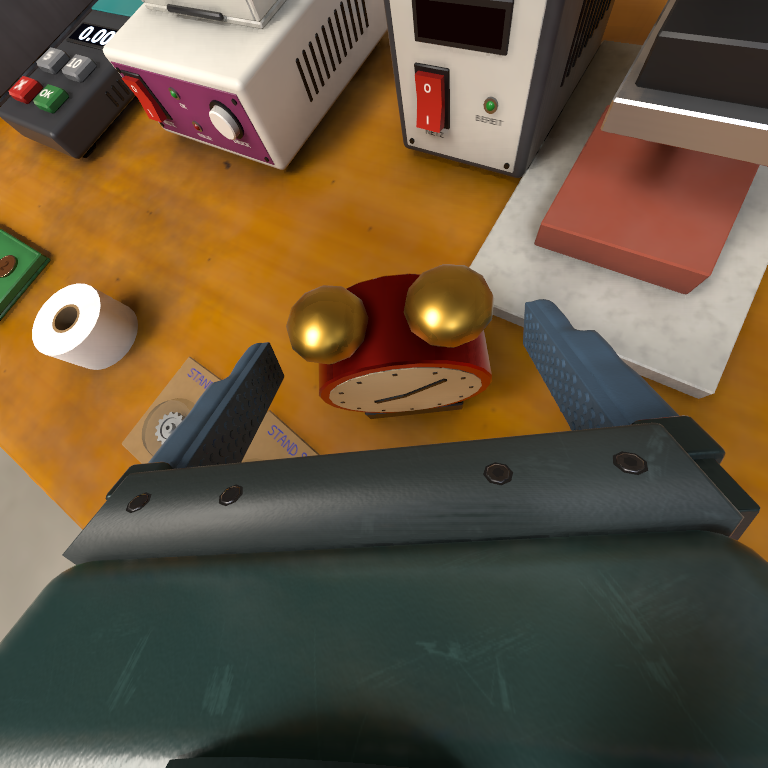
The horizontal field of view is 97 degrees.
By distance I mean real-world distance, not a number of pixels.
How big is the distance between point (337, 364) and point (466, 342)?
5.2 centimetres

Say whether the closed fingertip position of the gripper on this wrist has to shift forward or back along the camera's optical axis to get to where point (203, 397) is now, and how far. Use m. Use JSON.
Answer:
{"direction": "back", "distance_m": 0.028}

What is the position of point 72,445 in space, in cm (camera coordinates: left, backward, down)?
(23.8, -25.9, 4.7)

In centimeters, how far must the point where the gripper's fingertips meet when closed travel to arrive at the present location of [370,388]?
2.3

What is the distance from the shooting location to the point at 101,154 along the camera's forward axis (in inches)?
14.15

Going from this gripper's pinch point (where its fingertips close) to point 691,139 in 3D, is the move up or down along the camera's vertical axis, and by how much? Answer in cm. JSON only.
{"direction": "up", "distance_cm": 8.0}

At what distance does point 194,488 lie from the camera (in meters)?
0.069

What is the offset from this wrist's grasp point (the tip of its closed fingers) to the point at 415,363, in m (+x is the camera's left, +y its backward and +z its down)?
(-0.008, 0.023, 0.011)

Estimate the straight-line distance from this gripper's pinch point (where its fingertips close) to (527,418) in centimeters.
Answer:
10.4

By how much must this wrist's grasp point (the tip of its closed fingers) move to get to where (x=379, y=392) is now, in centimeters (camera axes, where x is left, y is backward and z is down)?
(0.6, -0.9, 2.3)

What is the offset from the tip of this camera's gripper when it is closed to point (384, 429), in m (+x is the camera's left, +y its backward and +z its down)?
(0.004, -0.066, 0.048)

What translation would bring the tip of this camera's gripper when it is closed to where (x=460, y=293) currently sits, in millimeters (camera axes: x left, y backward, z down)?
(-22, 34, -13)

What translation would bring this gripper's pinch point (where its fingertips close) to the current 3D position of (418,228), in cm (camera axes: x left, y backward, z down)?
(-2.2, -10.5, -9.9)

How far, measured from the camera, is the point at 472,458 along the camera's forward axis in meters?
0.062

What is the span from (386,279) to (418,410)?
0.091 m

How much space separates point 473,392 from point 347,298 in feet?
0.270

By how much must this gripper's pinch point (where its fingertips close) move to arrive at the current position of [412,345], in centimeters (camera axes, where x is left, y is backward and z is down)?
(-0.7, 2.2, 0.4)

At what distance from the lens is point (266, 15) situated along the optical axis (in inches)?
9.32

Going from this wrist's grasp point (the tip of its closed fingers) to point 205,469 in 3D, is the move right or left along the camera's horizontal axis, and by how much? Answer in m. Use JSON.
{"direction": "left", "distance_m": 0.043}

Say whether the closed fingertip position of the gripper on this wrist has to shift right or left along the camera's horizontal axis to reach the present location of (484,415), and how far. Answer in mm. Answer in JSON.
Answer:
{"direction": "right", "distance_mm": 57}
